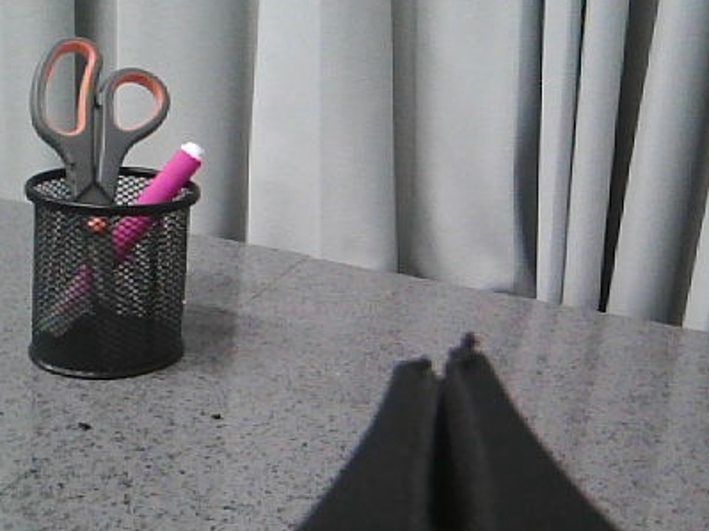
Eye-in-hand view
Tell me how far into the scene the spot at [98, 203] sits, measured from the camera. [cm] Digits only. 52.2
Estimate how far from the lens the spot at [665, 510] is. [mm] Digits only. 410
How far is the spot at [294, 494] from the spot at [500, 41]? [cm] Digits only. 40.2
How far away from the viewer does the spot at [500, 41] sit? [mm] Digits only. 660
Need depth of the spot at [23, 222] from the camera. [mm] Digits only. 719
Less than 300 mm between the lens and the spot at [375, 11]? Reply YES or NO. NO
